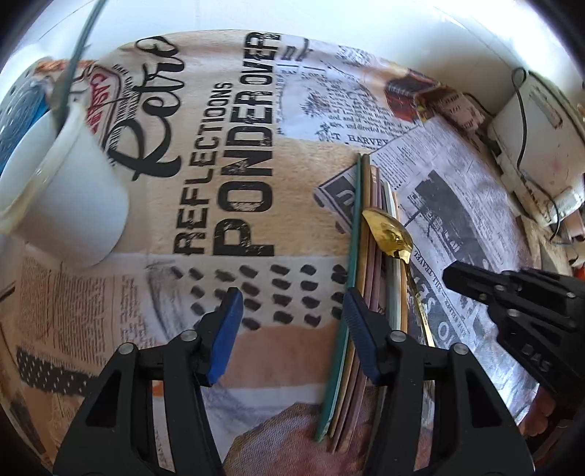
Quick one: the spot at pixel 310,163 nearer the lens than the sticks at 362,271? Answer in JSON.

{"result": false}

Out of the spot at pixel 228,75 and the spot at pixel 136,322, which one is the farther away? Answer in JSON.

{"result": "spot at pixel 228,75"}

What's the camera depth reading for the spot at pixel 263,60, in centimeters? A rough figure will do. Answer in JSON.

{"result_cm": 24}

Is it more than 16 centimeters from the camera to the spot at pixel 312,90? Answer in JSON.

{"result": true}

